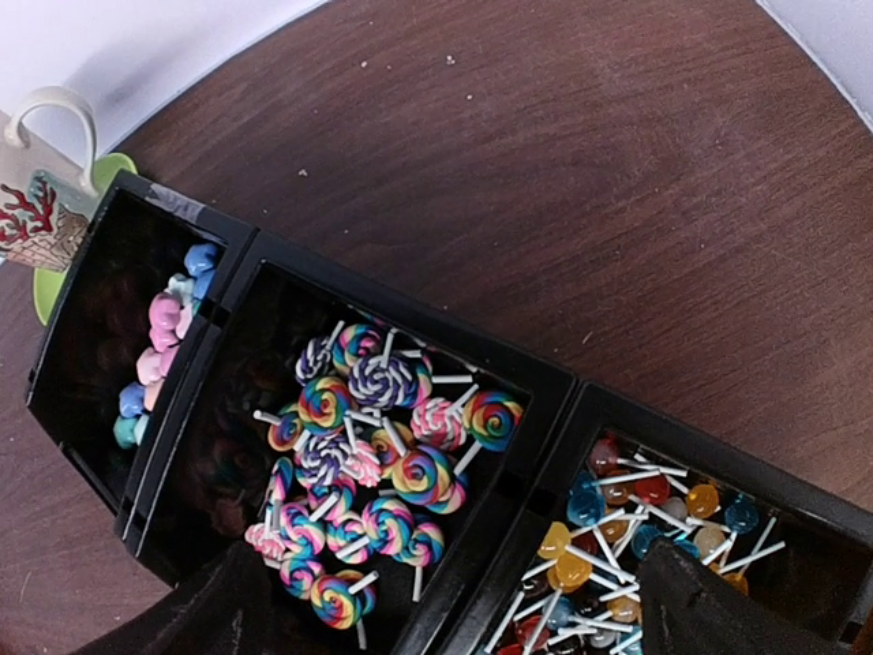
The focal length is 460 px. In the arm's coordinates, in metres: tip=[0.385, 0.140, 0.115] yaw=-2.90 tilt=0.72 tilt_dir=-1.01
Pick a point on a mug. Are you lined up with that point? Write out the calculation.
Mug: at (49, 198)
Where the gripper would land if it went straight down: (474, 549)
Error right in the image ≈ -0.264 m
Error up in the image ≈ 0.166 m
Image right, in the arm's axes = (cos(yaw), sin(yaw)) = (cos(-2.90), sin(-2.90)) = (-0.971, -0.239)
Image up, in the arm's axes = (-sin(yaw), cos(yaw)) = (0.239, -0.971)
Move = error right × image right + error up × image up = -0.264 × (-0.971, -0.239) + 0.166 × (0.239, -0.971) = (0.296, -0.098) m
Goal = tip + move = (0.385, 0.140) + (0.296, -0.098) = (0.681, 0.042) m
Distance to move = √(0.296² + (-0.098)²) = 0.312 m
Lined up (within 0.02 m)? 0.312 ≥ 0.02, so no
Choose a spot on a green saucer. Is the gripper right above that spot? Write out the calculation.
Green saucer: at (104, 176)
Where the gripper would land if it went straight down: (474, 549)
Error right in the image ≈ -0.287 m
Error up in the image ≈ 0.215 m
Image right, in the arm's axes = (cos(yaw), sin(yaw)) = (cos(-2.90), sin(-2.90)) = (-0.971, -0.239)
Image up, in the arm's axes = (-sin(yaw), cos(yaw)) = (0.239, -0.971)
Move = error right × image right + error up × image up = -0.287 × (-0.971, -0.239) + 0.215 × (0.239, -0.971) = (0.330, -0.140) m
Goal = tip + move = (0.385, 0.140) + (0.330, -0.140) = (0.715, 0.000) m
Distance to move = √(0.330² + (-0.140)²) = 0.358 m
Lined up (within 0.02 m)? 0.358 ≥ 0.02, so no
